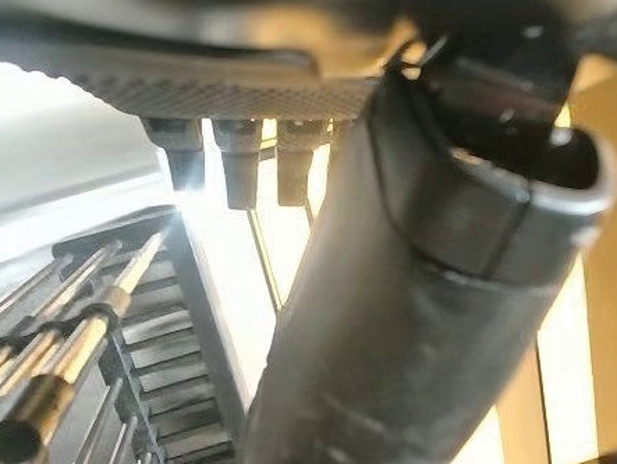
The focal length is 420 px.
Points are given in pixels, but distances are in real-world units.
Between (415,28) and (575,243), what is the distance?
0.03m

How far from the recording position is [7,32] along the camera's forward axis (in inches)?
2.01

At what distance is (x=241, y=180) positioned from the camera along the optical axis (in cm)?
15.5

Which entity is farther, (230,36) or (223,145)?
(223,145)

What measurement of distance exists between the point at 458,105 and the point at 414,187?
1.2cm

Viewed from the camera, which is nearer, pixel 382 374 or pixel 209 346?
pixel 382 374

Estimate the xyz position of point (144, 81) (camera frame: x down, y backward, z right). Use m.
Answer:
(-0.024, -0.068, -0.027)

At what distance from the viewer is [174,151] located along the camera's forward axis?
0.14 meters

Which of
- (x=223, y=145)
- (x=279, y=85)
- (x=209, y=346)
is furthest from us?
(x=209, y=346)

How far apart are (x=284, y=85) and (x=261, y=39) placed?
16 millimetres

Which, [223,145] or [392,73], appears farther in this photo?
[223,145]

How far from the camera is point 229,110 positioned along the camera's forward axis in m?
0.09

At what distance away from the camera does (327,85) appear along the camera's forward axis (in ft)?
0.22

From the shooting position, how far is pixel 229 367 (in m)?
0.31

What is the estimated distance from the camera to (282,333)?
7.0cm

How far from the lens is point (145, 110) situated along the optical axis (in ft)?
0.28

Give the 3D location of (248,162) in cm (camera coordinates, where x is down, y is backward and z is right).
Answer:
(-2.4, -14.4, -2.1)

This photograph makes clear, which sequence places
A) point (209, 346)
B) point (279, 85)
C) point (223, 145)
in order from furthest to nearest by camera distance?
point (209, 346) > point (223, 145) > point (279, 85)

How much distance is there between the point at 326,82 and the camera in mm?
66

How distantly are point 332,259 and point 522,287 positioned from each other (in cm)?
2.3

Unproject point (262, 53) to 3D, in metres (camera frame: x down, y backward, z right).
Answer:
(-0.023, -0.056, -0.006)

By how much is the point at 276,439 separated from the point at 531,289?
0.153 feet
